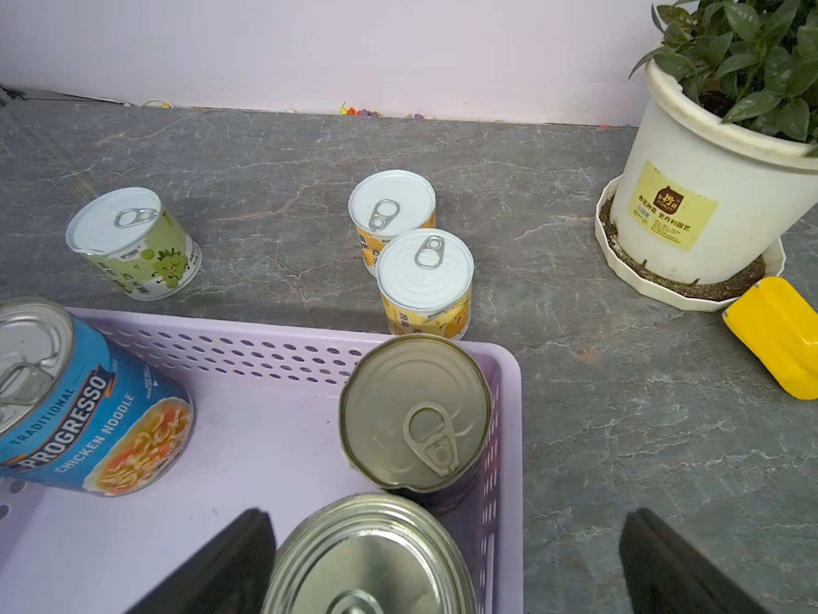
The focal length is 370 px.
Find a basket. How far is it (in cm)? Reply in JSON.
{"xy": [34, 561], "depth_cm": 24.2}
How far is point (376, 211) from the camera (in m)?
0.316
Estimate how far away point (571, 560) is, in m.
0.238
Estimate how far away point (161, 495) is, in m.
0.262
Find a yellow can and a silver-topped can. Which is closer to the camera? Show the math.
Yellow can: at (394, 198), depth ~ 32.2 cm
Silver-topped can: at (416, 396), depth ~ 18.1 cm
Comparison: 18.1 < 32.2
Closer: silver-topped can
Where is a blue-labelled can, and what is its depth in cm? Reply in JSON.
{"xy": [38, 403], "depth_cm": 18.3}
